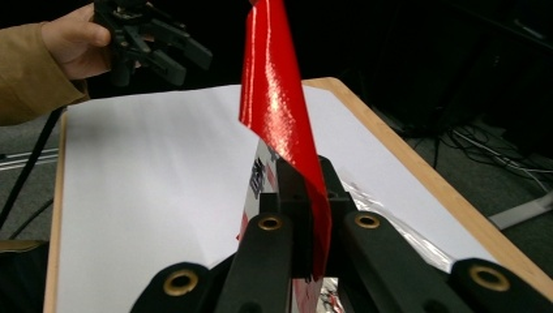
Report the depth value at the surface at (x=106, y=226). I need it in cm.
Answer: About 34.1 cm.
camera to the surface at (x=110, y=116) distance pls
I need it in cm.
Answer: 47.5 cm from the camera.
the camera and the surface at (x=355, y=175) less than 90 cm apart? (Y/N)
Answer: Y
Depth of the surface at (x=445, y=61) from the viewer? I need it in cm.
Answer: The depth is 139.0 cm.
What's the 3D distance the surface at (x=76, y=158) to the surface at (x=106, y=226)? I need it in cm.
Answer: It's about 13.3 cm.
